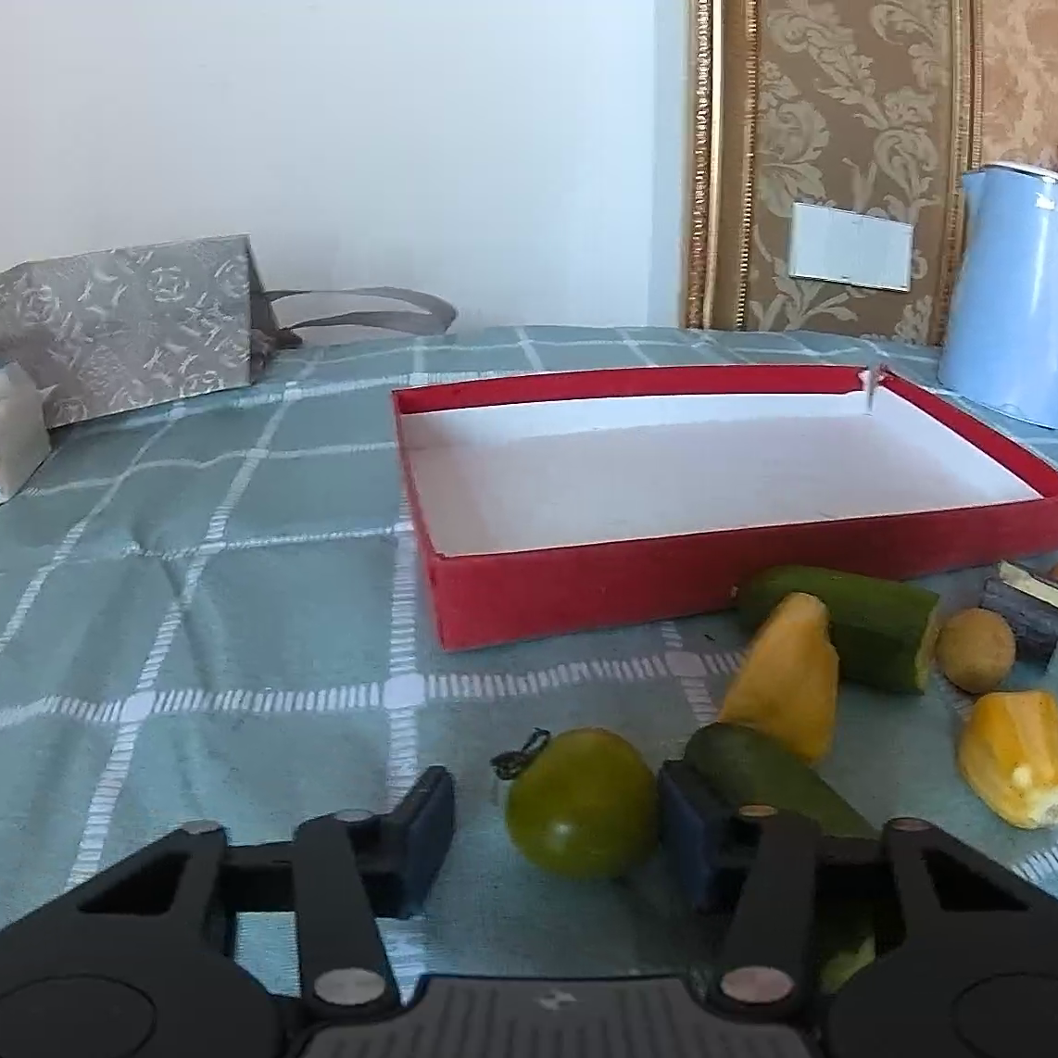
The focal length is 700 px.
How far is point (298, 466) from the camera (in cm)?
35.0
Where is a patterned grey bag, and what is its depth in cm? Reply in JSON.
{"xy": [127, 328], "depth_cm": 40.7}
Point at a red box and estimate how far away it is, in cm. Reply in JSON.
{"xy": [616, 495], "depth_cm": 31.3}
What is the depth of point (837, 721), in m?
0.200
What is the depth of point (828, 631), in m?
0.190
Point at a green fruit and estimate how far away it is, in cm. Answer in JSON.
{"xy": [580, 809], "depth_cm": 13.3}
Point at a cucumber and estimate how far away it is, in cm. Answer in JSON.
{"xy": [884, 629], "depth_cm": 19.7}
